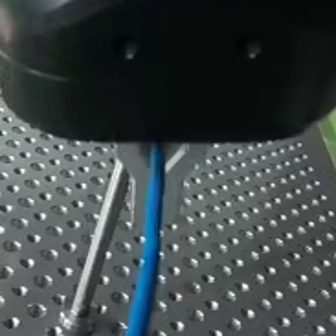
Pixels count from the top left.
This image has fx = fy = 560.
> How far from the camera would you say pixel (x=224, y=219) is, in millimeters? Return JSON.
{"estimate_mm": 370}
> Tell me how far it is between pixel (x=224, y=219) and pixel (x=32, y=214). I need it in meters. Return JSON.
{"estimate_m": 0.128}
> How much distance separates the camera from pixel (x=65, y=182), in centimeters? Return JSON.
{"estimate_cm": 34.9}
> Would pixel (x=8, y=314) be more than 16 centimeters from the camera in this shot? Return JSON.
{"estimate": true}
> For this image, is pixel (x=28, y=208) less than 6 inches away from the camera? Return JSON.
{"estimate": false}
